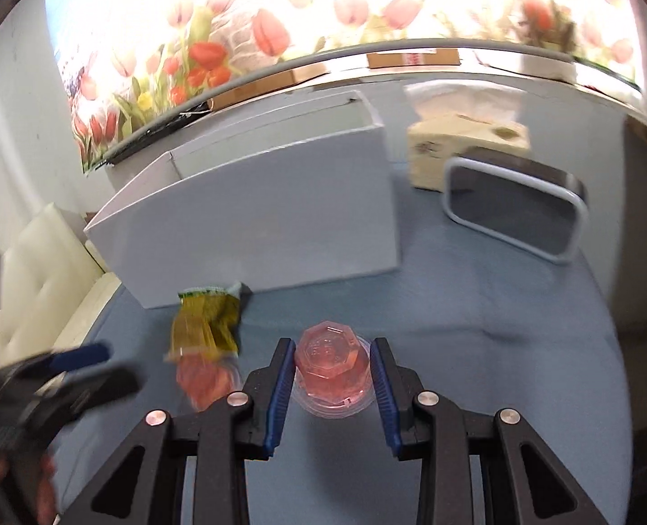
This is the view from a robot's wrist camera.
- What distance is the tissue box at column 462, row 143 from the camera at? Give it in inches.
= 9.4
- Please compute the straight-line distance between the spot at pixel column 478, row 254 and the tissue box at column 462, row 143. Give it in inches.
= 4.6
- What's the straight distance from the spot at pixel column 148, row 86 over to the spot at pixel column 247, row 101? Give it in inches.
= 9.9
